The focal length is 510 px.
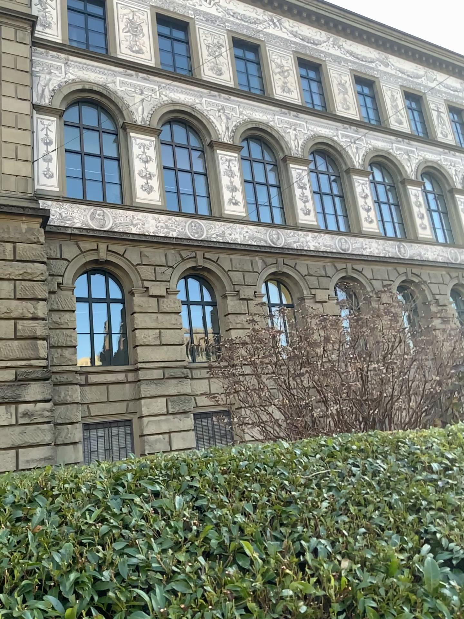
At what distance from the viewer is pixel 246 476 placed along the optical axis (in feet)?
6.32

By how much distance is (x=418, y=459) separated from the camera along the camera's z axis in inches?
86.3

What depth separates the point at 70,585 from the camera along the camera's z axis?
1.26 meters

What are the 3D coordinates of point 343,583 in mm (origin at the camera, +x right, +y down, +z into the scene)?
(301, 749, 1374)

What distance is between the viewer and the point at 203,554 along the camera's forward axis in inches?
56.5

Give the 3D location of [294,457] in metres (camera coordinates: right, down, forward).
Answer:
(0.27, 0.65, 2.17)

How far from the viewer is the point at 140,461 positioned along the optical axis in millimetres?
2080

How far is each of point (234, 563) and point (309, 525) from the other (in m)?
0.33

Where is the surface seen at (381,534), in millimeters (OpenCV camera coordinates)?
(472, 724, 1606)

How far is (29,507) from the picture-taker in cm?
153

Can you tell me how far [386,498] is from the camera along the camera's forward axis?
1.84 m

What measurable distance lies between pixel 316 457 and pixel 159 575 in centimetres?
103

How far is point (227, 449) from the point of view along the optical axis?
7.44ft

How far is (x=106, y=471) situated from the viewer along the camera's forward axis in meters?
1.87
